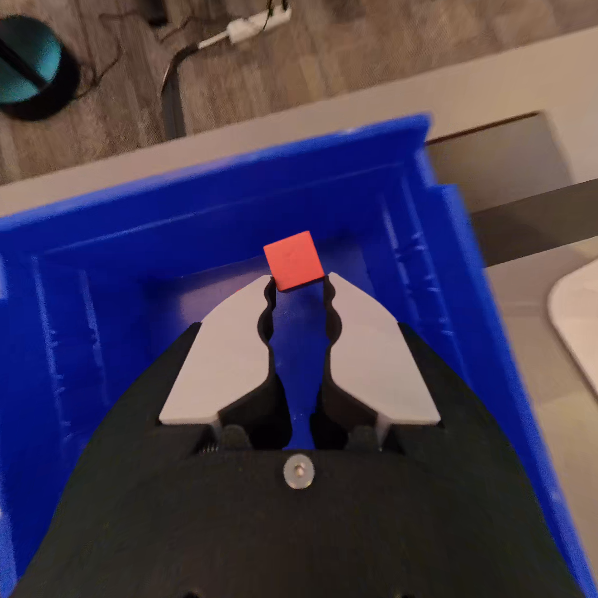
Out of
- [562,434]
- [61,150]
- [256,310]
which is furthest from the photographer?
[61,150]

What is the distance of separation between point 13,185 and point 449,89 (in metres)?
0.394

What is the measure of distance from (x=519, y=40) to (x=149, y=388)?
1.745 metres

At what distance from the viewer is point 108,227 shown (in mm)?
128

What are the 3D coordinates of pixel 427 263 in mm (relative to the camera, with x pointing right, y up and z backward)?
(68, 19, -133)

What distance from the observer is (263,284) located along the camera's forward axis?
0.115m

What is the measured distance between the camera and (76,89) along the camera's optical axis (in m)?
1.014

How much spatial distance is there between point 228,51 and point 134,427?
4.773ft

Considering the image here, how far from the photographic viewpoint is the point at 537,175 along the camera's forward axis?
0.713ft

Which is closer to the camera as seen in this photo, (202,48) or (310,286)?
(310,286)

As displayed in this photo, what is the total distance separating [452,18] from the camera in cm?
104.9

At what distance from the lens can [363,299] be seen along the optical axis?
105 millimetres

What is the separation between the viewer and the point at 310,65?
3.375 feet

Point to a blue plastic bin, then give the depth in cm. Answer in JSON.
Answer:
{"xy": [207, 207], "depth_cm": 13.4}

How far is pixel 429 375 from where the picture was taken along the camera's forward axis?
7.3cm

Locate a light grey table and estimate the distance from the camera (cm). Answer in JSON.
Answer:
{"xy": [485, 81], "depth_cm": 22.6}

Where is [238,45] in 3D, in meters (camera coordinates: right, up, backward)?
(-0.252, 1.048, -1.038)

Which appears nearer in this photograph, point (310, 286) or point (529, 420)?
point (529, 420)

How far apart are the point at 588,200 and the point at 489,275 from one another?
110mm

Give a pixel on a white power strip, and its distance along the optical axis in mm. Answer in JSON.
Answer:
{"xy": [255, 24], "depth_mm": 1012}

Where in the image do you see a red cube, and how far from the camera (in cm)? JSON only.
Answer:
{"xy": [292, 258], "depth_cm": 13.1}
